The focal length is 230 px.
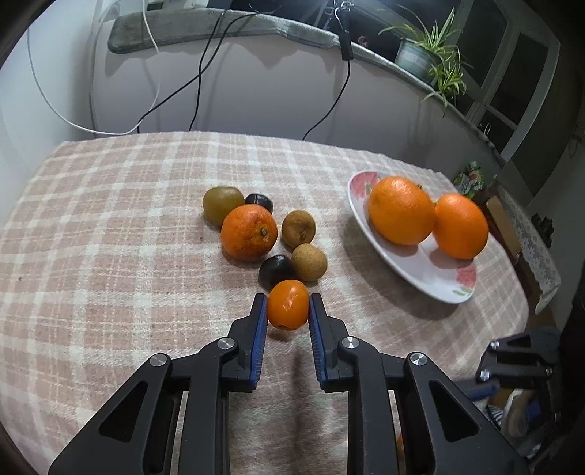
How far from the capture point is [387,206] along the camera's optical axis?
0.183 metres

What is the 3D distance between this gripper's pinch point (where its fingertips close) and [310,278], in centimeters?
3.1

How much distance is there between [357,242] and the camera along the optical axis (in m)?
0.206

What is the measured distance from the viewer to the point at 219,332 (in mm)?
120

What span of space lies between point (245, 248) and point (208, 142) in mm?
178

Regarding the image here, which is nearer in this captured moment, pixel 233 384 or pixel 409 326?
pixel 233 384

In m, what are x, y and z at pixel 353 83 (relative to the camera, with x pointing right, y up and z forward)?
(0.141, 0.345, 0.384)

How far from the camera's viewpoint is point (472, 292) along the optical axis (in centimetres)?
15.9

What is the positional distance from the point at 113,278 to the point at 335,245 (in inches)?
7.06

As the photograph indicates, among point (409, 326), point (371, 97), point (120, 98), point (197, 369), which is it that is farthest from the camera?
point (371, 97)

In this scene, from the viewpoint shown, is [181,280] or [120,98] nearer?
[181,280]

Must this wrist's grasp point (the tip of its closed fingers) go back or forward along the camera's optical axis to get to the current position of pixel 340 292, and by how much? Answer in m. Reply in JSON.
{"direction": "forward", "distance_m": 0.033}

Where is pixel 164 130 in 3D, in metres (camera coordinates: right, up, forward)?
(-0.255, 0.231, 0.370)

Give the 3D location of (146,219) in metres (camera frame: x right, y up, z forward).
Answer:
(-0.113, 0.019, 0.154)

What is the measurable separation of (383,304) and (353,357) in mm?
109

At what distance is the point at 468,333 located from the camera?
168 millimetres

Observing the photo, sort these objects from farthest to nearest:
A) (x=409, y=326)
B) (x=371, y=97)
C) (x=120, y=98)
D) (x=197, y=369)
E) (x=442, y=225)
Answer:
(x=371, y=97) → (x=120, y=98) → (x=442, y=225) → (x=409, y=326) → (x=197, y=369)

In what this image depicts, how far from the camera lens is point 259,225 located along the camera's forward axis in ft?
0.464

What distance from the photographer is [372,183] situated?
24.0 centimetres

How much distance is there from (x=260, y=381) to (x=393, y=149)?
65.6cm

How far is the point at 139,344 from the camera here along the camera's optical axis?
0.323 feet

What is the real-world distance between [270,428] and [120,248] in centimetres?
15.4

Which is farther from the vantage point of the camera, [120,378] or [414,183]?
[414,183]

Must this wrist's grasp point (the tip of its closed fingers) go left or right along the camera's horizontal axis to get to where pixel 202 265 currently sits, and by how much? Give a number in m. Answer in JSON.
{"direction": "left", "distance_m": 0.059}

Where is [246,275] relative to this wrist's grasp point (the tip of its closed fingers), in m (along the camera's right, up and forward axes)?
(-0.028, 0.012, 0.022)

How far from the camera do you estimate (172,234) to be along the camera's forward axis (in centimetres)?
15.4

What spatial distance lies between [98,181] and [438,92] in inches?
24.72
